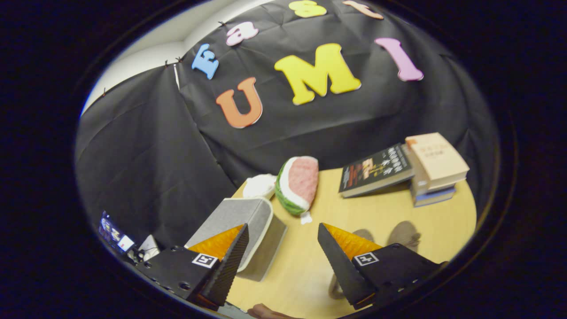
* **the dark book seen at 382,169 depth:** 39.4 centimeters
* **the watermelon-slice plush seen at 298,176 breadth:** 14.6 centimeters
* **deeper object, the grey fabric storage box seen at 250,206 vs the watermelon-slice plush seen at 298,176:** the watermelon-slice plush
